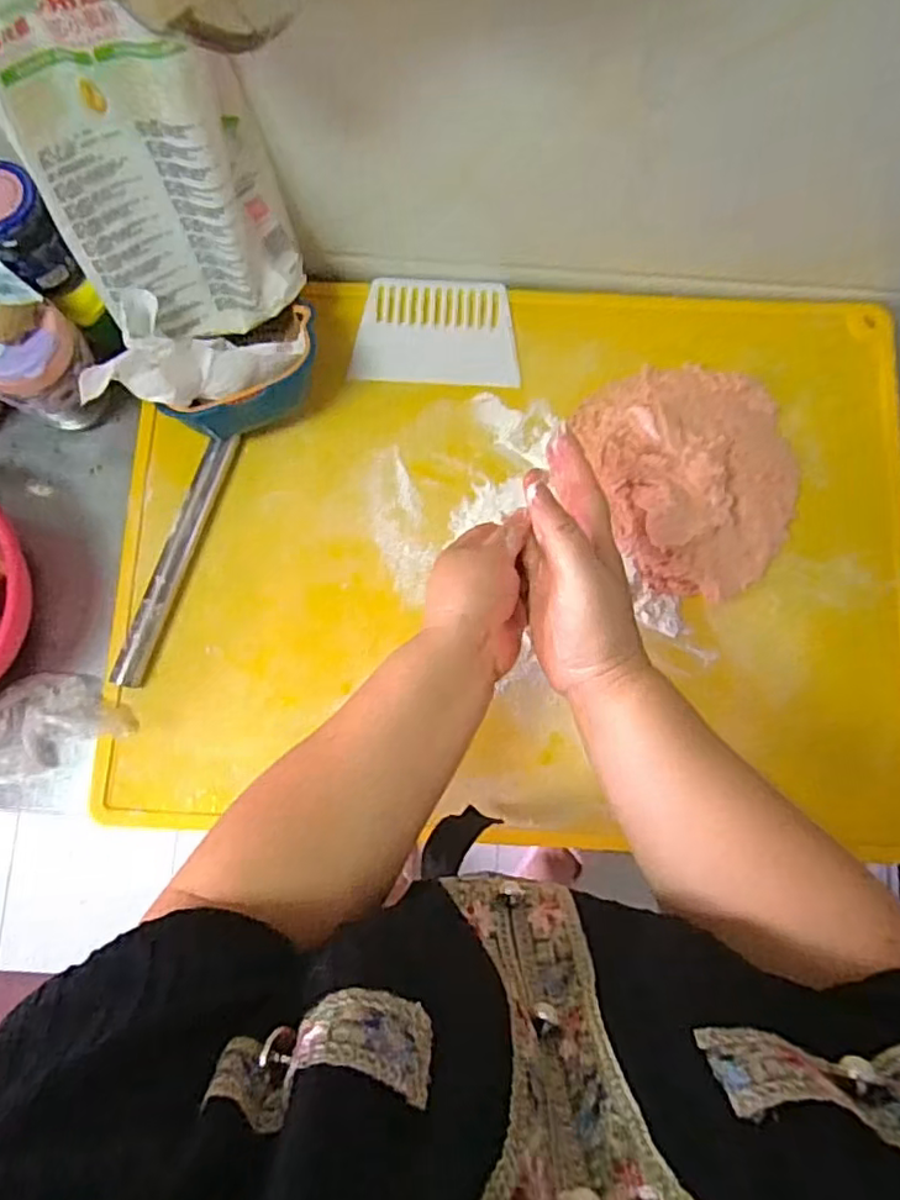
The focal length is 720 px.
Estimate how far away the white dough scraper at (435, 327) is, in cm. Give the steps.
Opposite edges: (354, 341), (516, 348)
Actual span: about 15.0 cm
Apparent span = sqrt((516 - 354)^2 + (348 - 341)^2) = 162 px
Depth = focal length * actual span / apparent span = 720 * 15.0 / 162 = 66.7 cm
